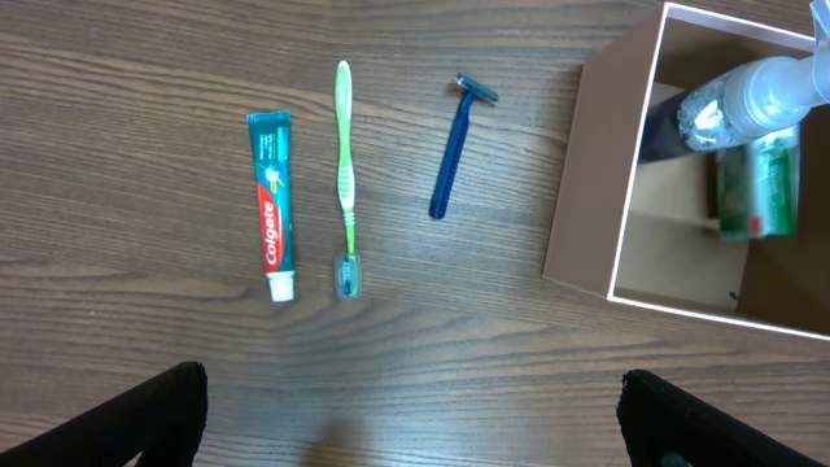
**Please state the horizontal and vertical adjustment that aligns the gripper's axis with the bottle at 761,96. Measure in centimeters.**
19.3 centimeters to the right, then 3.9 centimeters up

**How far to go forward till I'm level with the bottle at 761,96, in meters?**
0.172 meters

